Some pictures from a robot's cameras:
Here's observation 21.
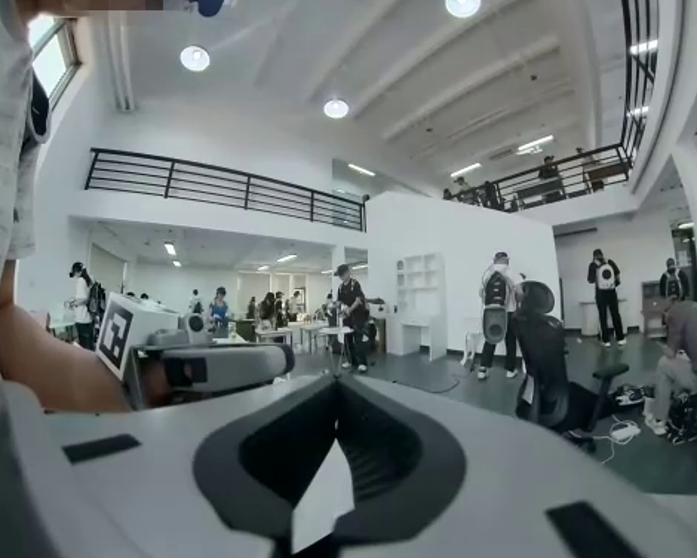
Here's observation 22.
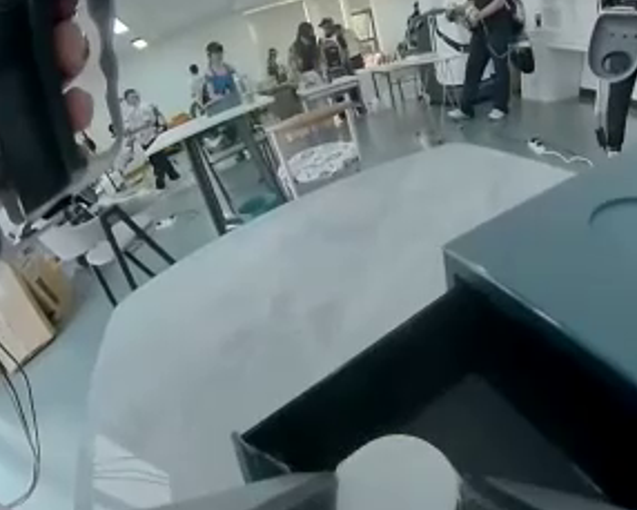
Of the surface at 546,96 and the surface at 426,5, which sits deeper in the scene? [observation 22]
the surface at 426,5
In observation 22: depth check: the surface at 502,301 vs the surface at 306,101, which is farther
the surface at 306,101
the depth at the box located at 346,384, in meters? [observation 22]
0.15 m
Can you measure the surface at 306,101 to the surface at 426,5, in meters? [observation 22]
1.95 m
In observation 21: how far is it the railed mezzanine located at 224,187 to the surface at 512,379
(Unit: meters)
5.88 m
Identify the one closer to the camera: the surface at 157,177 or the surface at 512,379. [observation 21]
the surface at 512,379
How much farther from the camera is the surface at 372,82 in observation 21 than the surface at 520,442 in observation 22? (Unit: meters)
4.15 m
